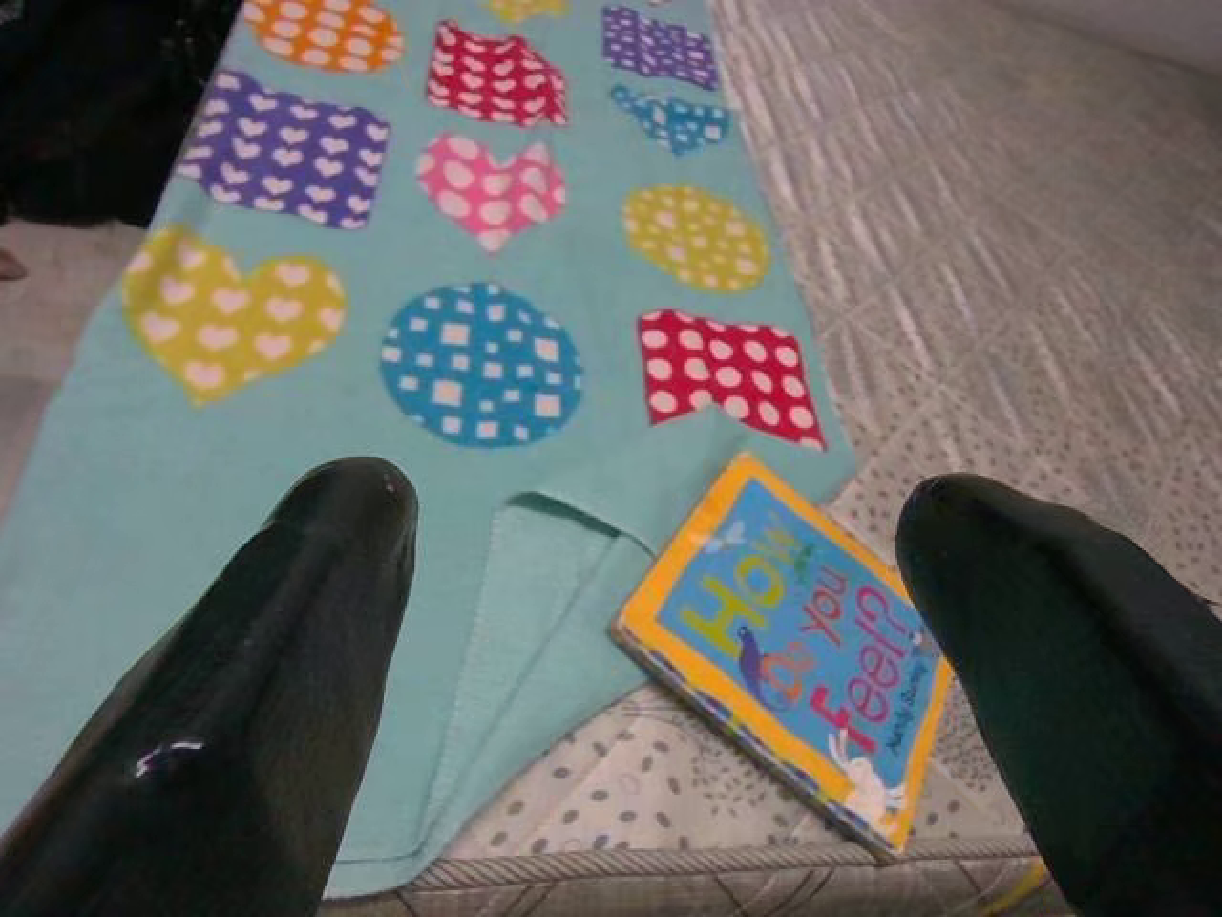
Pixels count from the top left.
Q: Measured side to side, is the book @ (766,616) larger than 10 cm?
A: yep
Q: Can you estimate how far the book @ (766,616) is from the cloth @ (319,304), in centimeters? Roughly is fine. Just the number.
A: 32
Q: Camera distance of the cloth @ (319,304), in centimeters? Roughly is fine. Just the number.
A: 47
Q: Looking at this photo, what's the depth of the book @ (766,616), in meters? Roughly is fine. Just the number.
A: 0.43
